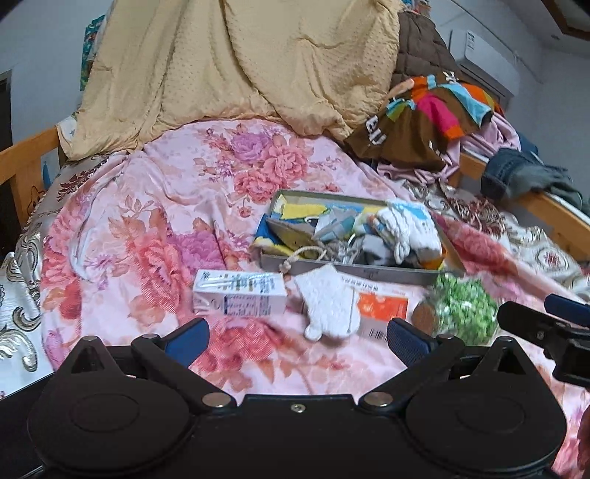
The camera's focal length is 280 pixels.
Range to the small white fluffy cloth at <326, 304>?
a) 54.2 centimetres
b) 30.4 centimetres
b)
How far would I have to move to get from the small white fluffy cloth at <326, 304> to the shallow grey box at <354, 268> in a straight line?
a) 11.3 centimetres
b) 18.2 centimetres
a)
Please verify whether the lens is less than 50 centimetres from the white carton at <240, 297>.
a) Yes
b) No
a)
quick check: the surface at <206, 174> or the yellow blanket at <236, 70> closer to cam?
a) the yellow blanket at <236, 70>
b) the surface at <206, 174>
b)
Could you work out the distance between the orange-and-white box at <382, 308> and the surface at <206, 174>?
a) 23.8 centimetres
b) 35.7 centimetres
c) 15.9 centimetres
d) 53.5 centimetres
d)
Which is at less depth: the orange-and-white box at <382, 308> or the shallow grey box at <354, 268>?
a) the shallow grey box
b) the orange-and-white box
b)
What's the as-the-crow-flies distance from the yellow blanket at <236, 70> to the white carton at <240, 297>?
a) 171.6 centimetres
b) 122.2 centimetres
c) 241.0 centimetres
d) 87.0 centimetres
d)
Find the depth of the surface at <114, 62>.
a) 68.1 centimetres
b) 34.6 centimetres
a)
